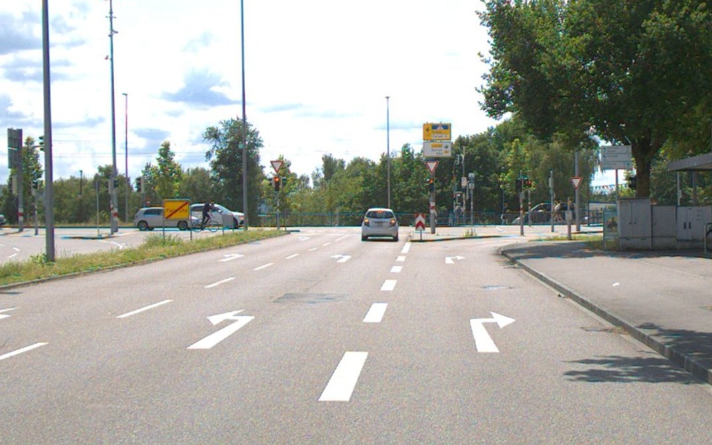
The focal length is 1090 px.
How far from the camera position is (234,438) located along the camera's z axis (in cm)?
738

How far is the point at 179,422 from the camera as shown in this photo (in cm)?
801

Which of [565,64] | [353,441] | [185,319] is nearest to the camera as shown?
[353,441]

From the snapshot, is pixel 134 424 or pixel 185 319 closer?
pixel 134 424

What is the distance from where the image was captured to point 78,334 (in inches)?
541

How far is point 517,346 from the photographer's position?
12.4m

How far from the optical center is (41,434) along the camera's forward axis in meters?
7.68

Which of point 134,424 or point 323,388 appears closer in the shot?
point 134,424

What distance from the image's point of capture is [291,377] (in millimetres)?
10223

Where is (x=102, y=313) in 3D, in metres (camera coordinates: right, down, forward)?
(-3.67, 1.27, 16.43)

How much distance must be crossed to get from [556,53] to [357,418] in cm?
2839

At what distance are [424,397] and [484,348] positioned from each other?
3251 millimetres

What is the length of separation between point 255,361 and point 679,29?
25376 millimetres

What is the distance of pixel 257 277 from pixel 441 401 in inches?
640

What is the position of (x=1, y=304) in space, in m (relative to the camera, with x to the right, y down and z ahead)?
(-5.60, 1.24, 18.08)

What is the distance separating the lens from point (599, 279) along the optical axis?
22.0 m

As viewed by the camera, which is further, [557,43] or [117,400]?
[557,43]

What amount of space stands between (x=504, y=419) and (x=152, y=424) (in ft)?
8.19

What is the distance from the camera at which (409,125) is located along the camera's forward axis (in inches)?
2543

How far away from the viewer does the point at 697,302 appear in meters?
16.2

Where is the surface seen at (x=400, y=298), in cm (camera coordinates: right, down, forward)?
(78, 127, 1916)

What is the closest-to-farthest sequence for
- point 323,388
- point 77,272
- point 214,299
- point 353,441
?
point 353,441 < point 323,388 < point 214,299 < point 77,272

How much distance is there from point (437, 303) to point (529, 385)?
8.67 meters
